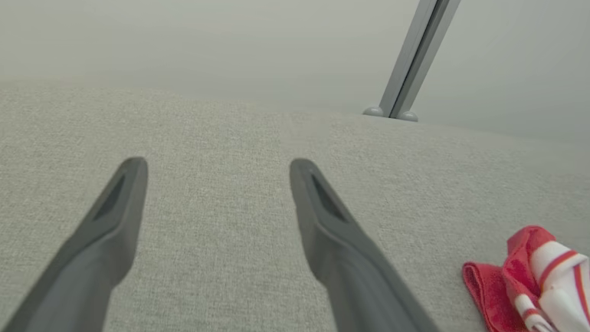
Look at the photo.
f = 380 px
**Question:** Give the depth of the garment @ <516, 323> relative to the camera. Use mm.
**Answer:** 243mm

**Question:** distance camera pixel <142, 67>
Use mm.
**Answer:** 707mm

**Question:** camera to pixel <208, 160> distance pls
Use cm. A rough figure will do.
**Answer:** 32cm

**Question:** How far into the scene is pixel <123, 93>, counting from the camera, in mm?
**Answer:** 419mm

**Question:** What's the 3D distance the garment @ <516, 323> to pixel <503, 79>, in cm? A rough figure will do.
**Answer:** 66cm

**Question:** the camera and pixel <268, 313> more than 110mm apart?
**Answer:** yes

